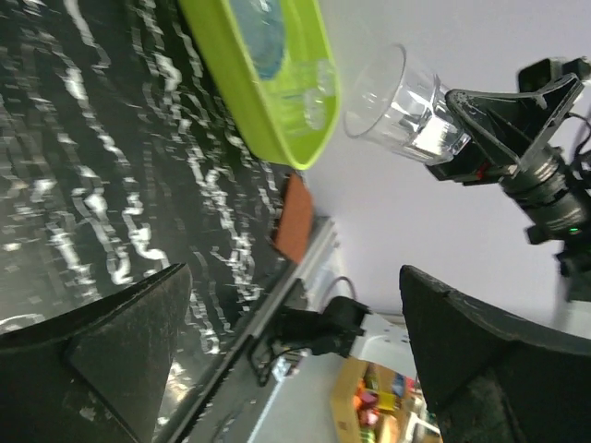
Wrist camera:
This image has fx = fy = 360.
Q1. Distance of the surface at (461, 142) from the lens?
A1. The surface at (461, 142) has a depth from the camera of 12.3 inches.

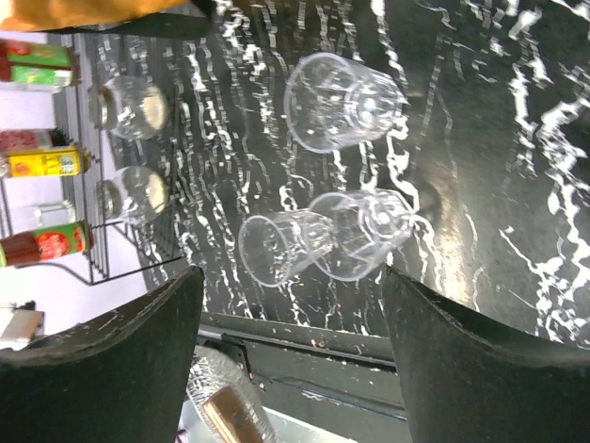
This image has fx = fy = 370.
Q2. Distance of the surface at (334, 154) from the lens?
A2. The surface at (334, 154) has a depth from the camera of 17.0 inches.

